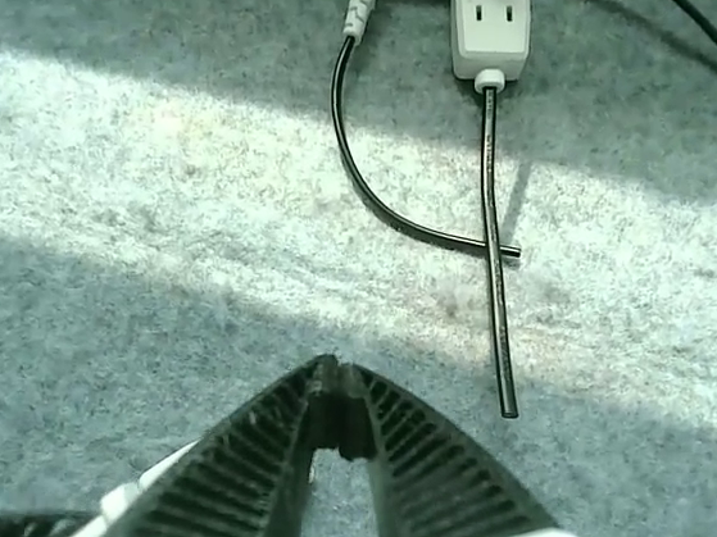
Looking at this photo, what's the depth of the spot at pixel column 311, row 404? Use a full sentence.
The spot at pixel column 311, row 404 lies at roughly 4.3 in from the camera.
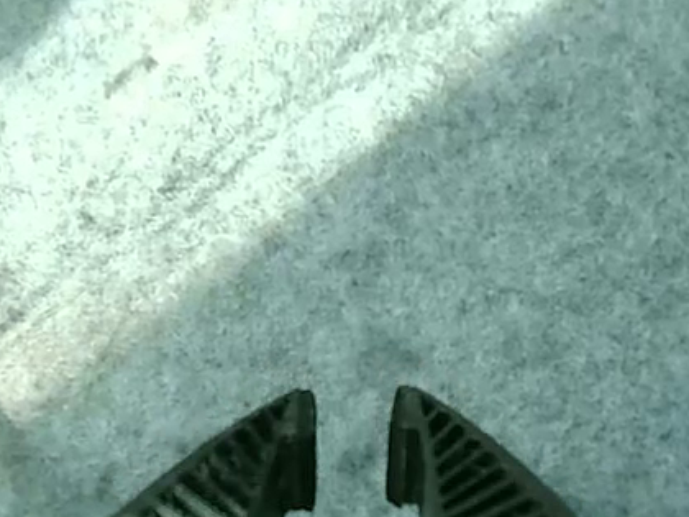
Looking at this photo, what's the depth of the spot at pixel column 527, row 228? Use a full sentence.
The spot at pixel column 527, row 228 lies at roughly 6.2 in from the camera.
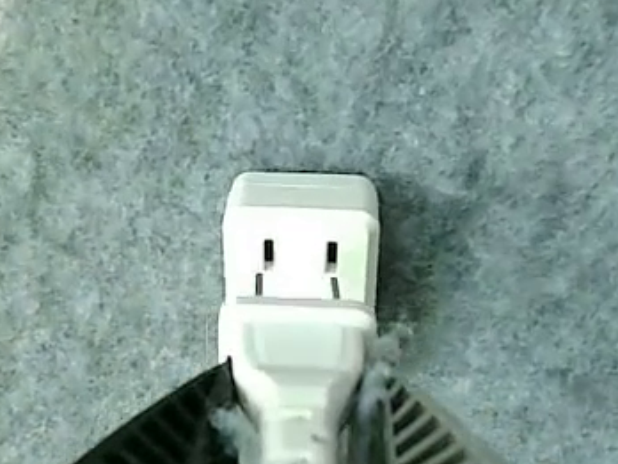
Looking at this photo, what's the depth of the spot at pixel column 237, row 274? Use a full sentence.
The spot at pixel column 237, row 274 lies at roughly 5.7 in from the camera.
